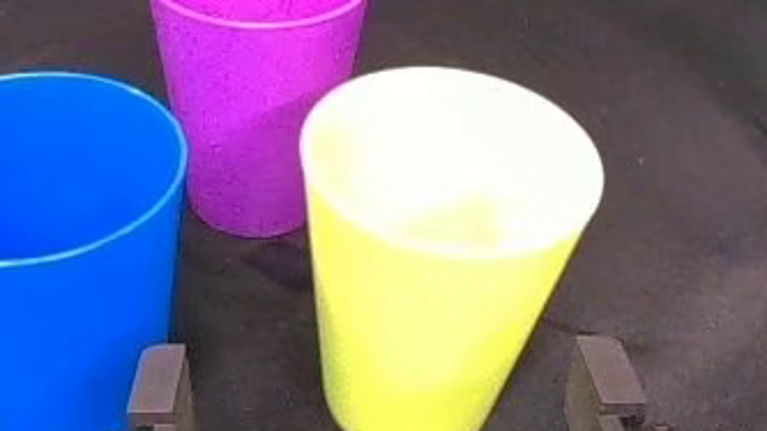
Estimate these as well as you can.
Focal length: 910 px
Nearer to camera: the blue cup located at column 19, row 197, or the purple cup located at column 254, row 1?
Options: the purple cup | the blue cup
=> the blue cup
Any idea how wide the yellow-green cup located at column 454, row 183 is?
Options: 11 centimetres | 5 centimetres
=> 5 centimetres
How long is the yellow-green cup located at column 454, row 183, as best you can tell?
Options: 4 centimetres | 9 centimetres | 2 centimetres
=> 9 centimetres
